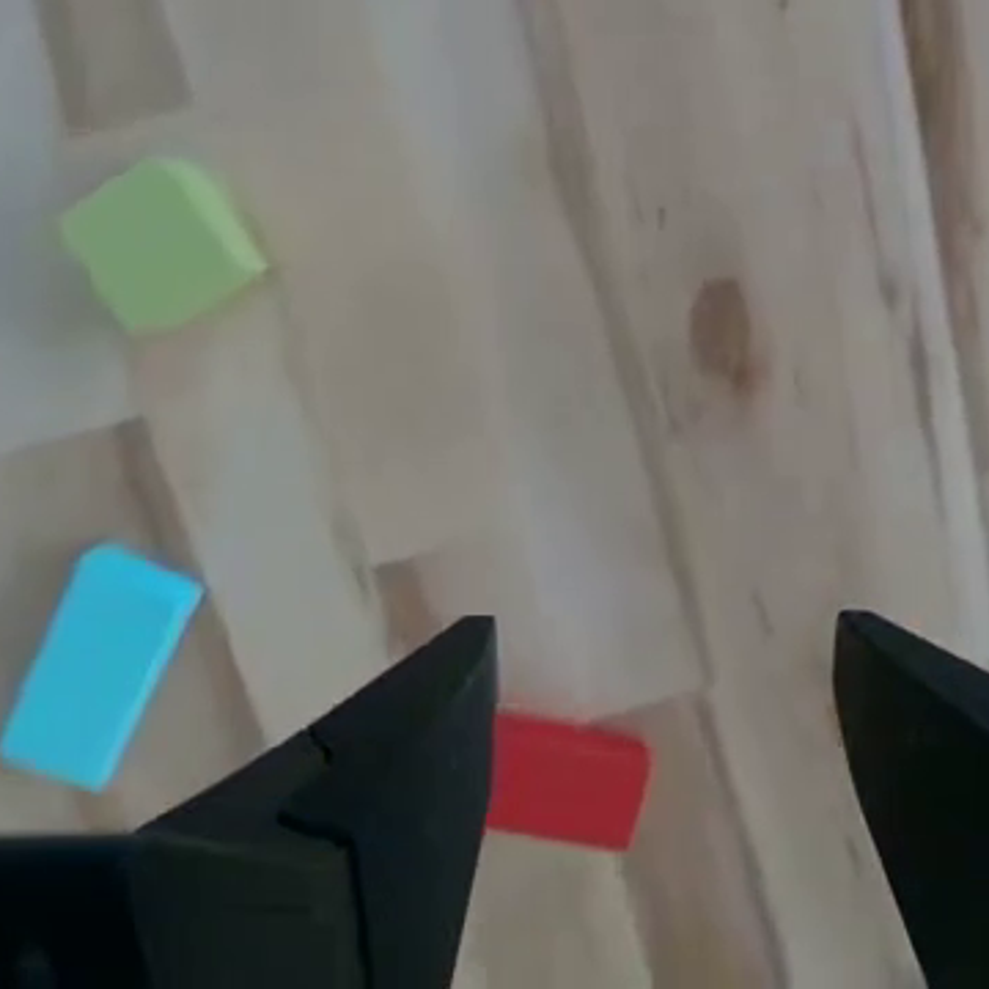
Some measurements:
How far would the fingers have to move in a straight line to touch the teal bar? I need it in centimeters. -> 19.0cm.
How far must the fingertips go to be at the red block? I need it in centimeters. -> 16.1cm.
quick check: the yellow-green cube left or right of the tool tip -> Left.
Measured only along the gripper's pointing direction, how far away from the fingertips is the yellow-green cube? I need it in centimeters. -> 11.1cm.
